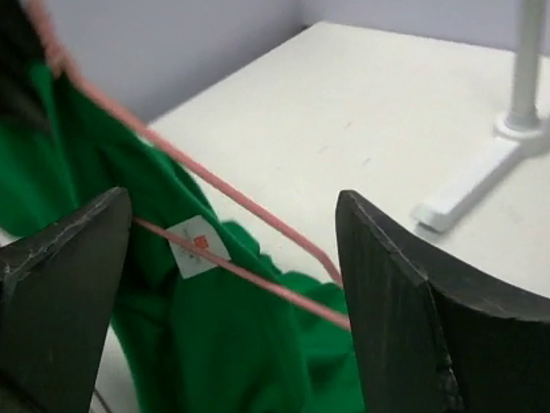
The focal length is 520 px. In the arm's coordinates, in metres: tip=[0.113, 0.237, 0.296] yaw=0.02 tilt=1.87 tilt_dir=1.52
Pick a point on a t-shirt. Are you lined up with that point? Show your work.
T-shirt: at (212, 380)
Going straight down, the gripper lands: below the image
Gap right in the image ≈ -0.051 m
Gap up in the image ≈ 0.045 m
Image right, in the arm's axes = (cos(yaw), sin(yaw)) = (cos(0.02), sin(0.02)) = (1.000, 0.020)
Image up, in the arm's axes = (-sin(yaw), cos(yaw)) = (-0.020, 1.000)
Move = gap right · image right + gap up · image up = -0.051 · (1.000, 0.020) + 0.045 · (-0.020, 1.000) = (-0.052, 0.044) m
Goal = tip + move = (0.113, 0.237) + (-0.052, 0.044) = (0.061, 0.281) m
Distance to move = √((-0.052)² + 0.044²) = 0.068 m
Lined up (within 0.02 m)? 0.068 ≥ 0.02, so no
